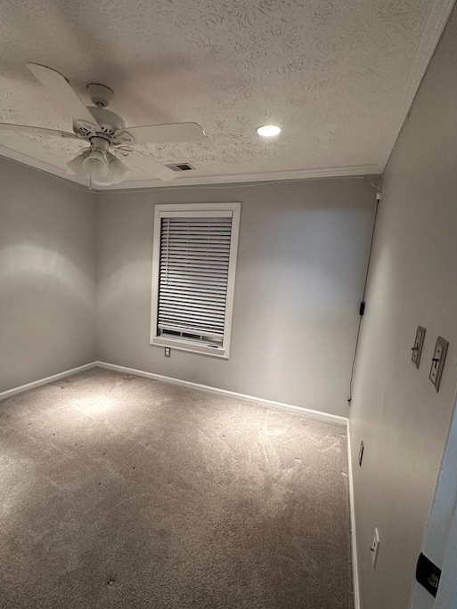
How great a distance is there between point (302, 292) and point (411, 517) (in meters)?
2.53

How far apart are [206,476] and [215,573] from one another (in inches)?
29.2

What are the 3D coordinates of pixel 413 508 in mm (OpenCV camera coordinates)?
(490, 548, 832)

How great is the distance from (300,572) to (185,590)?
0.58 metres

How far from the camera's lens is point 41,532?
155cm

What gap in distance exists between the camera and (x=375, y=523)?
129cm

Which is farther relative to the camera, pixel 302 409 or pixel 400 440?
pixel 302 409

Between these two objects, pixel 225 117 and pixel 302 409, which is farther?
pixel 302 409

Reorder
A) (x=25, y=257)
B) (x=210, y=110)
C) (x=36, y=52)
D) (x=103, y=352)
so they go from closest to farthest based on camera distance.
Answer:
(x=36, y=52) < (x=210, y=110) < (x=25, y=257) < (x=103, y=352)

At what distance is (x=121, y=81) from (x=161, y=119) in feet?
1.48

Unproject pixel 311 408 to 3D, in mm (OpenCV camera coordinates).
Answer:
(863, 1109, 3288)

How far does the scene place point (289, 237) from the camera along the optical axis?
10.8 ft

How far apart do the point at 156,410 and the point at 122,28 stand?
9.54 feet

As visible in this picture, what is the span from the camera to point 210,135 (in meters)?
2.45

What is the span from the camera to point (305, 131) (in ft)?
7.57

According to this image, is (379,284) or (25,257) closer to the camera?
(379,284)

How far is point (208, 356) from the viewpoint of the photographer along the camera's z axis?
3.72 meters

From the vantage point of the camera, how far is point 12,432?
8.11ft

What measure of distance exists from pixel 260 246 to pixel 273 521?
2.50m

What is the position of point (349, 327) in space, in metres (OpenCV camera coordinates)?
(1.17, 0.24, 3.13)

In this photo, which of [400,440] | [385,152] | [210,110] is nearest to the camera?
[400,440]

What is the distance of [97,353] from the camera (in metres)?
4.33

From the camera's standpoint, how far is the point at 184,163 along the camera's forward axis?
312 centimetres
